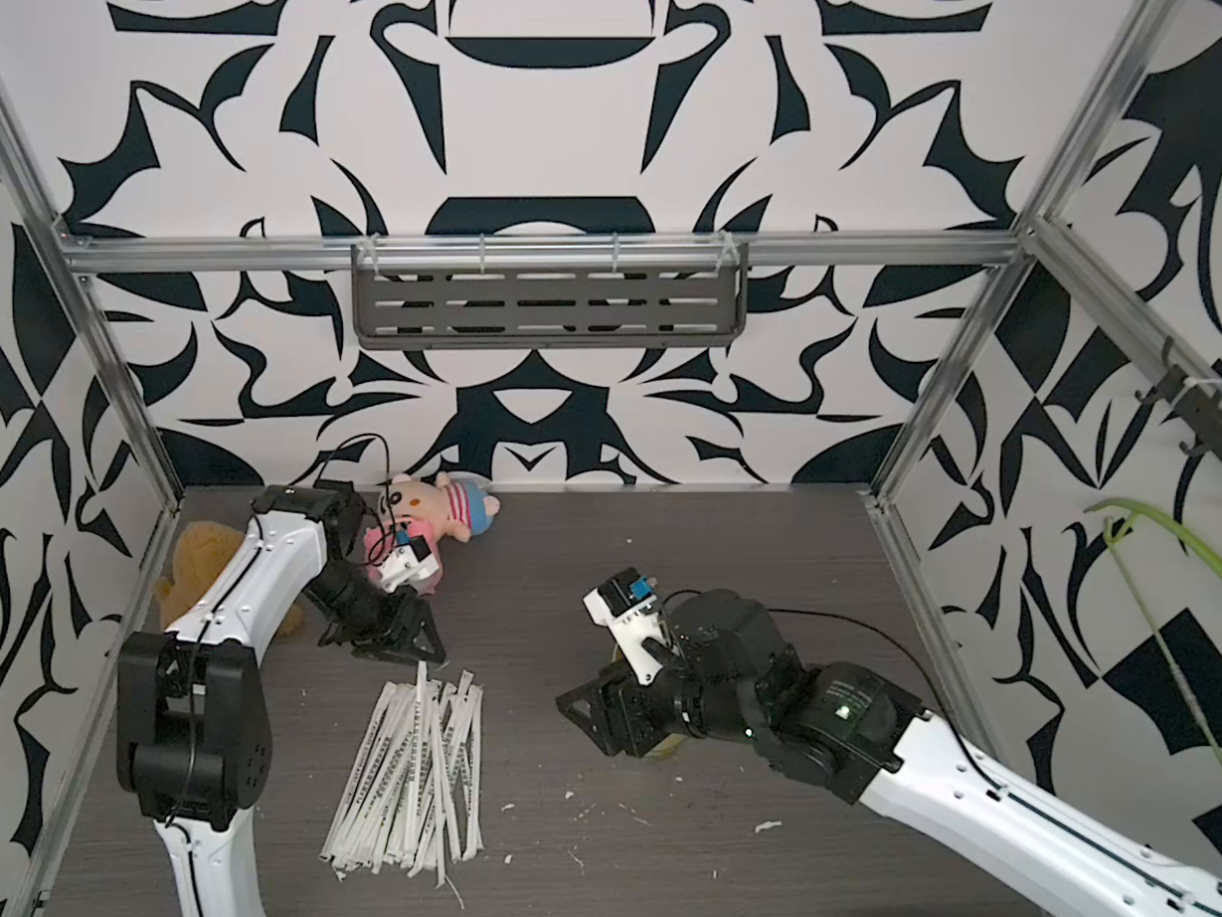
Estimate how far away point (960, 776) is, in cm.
46.9
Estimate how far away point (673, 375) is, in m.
1.108
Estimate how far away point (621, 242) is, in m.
0.932
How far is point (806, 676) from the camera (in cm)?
55.6
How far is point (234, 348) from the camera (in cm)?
107.1
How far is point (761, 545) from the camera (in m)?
1.164
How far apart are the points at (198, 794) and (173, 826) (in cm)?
3.3
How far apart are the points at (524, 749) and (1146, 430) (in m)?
0.759
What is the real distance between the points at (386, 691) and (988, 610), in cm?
82.7
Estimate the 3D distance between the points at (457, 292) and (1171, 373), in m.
0.763
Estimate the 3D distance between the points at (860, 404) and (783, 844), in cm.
67.5
